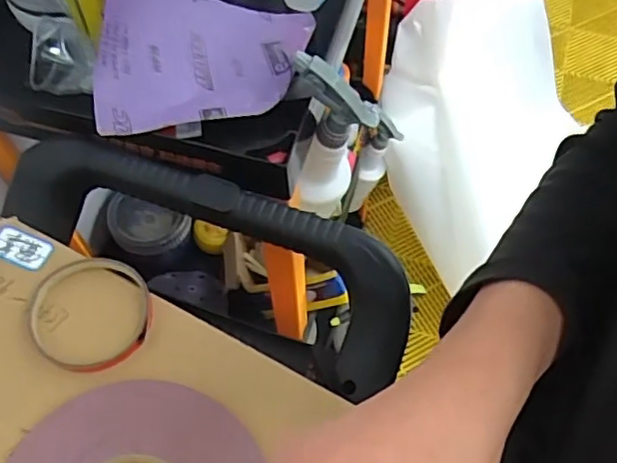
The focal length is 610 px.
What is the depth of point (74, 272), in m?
0.457
